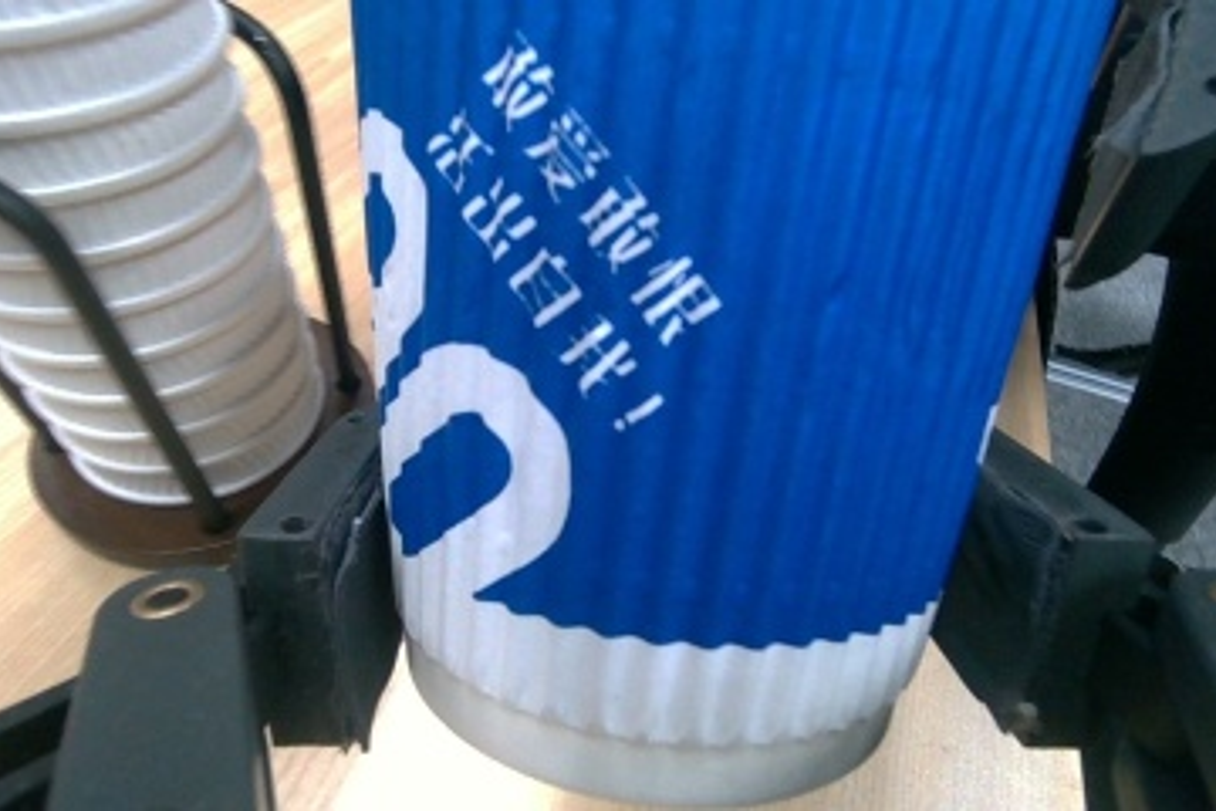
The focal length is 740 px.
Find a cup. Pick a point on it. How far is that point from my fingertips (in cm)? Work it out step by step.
Where the fingertips would meet: pixel (637, 454), depth ~ 11.4 cm
Cup: pixel (711, 197), depth ~ 4.9 cm
Ahead = object depth - fingertip depth = 4.9 - 11.4 = -6.5 cm
Right of the fingertips ~ 0.0 cm
Down from the fingertips ~ -2.1 cm
Distance = sqrt(ahead**2 + right**2 + down**2) = sqrt((-6.5)**2 + 0.0**2 + (-2.1)**2) = 6.8 cm
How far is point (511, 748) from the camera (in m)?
0.070
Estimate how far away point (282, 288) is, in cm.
20.4
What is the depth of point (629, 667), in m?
0.063
